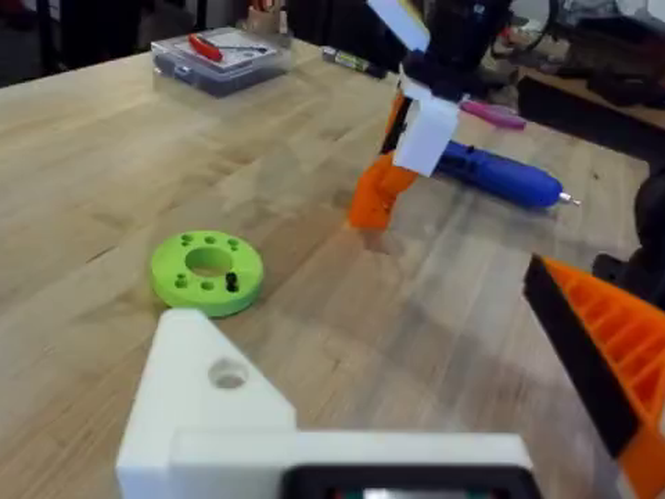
1. Pixel (2, 448) is how far from the camera? Use a full sentence.
The distance between the lens and pixel (2, 448) is 26.4 cm.
2. Which is farther away in this picture, pixel (489, 386) or pixel (316, 57)? Use a full sentence.
Measured from the camera, the farther of pixel (489, 386) and pixel (316, 57) is pixel (316, 57).
3. camera to pixel (345, 161) distance pls
Use a full sentence.
From the viewpoint of this photo, pixel (345, 161) is 64.0 cm away.
4. How far would I have to move to get from pixel (2, 448) to pixel (25, 417) in a straight line? Use a full sentence.
The actual distance between pixel (2, 448) and pixel (25, 417) is close to 2.0 cm.
5. How far does pixel (345, 161) sit from pixel (510, 92)? Use a full sentence.
Pixel (510, 92) and pixel (345, 161) sit about 114.2 cm from each other.
6. How far are pixel (265, 420) and pixel (489, 386) from each other? Use a full sentence.
Pixel (265, 420) and pixel (489, 386) are 32.9 cm apart.
